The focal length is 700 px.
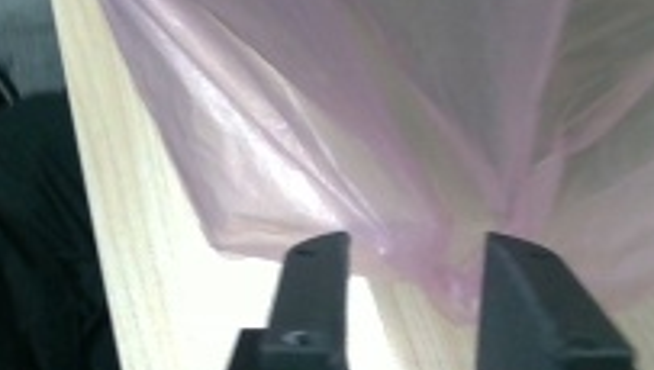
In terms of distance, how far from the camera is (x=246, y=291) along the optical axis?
0.208 m

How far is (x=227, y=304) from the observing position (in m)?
0.208

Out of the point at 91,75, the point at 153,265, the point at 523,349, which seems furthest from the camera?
the point at 91,75

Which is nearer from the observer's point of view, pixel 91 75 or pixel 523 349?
pixel 523 349

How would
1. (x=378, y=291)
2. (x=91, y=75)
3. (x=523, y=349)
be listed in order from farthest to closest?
(x=91, y=75) → (x=378, y=291) → (x=523, y=349)

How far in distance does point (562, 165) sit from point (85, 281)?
0.865 feet

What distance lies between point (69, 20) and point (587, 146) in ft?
0.684

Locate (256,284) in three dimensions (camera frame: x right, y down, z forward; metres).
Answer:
(-0.021, 0.030, 0.208)

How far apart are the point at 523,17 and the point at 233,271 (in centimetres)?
11.5

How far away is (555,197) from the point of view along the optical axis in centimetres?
18.4

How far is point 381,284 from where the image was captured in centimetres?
19.7

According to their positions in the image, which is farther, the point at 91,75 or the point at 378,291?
the point at 91,75

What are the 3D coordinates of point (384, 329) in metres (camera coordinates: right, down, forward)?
(0.016, 0.040, 0.189)

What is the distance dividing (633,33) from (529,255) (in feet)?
0.445

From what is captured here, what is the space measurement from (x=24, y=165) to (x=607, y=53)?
1.018 ft

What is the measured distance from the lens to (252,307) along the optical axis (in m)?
0.205

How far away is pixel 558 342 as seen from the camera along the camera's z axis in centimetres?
7.3

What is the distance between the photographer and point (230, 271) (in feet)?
0.699

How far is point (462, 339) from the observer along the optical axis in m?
0.181

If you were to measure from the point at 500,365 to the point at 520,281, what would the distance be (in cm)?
1.2

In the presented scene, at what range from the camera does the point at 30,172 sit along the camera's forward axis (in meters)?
0.386

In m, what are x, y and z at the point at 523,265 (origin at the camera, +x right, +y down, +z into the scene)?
(0.026, 0.011, 0.090)

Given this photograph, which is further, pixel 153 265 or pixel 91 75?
pixel 91 75
